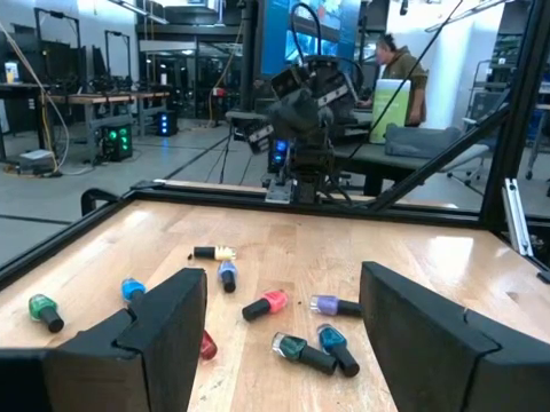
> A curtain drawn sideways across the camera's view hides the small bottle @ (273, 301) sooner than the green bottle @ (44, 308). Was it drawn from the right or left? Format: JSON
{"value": "right"}
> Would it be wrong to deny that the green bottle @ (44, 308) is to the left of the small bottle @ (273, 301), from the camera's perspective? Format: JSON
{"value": "yes"}
